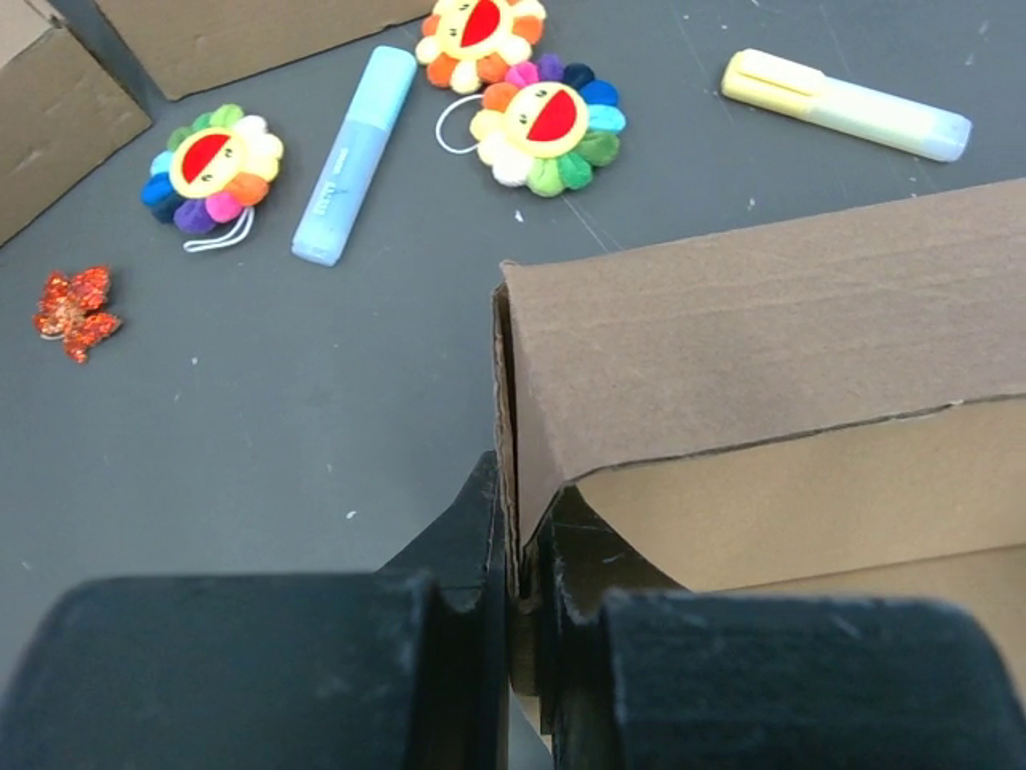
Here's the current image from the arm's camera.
Q: Turn the image a quarter turn counterclockwise. Which of the blue marker seen at (326, 225) or the yellow highlighter seen at (767, 81) would then be further left?
A. the yellow highlighter B. the blue marker
A: A. the yellow highlighter
Q: If the image were rotated 180 degrees, which side of the yellow highlighter seen at (767, 81) would the red star trinket seen at (69, 303) be on, right or left?
A. right B. left
A: A. right
Q: Would a person facing the camera see the red star trinket seen at (69, 303) to the right of the blue marker seen at (326, 225)?
A. no B. yes
A: B. yes
Q: To retreat from the paper box seen at (786, 405), should a gripper at the image's centre head right or left in the picture?
A. left B. right
A: A. left
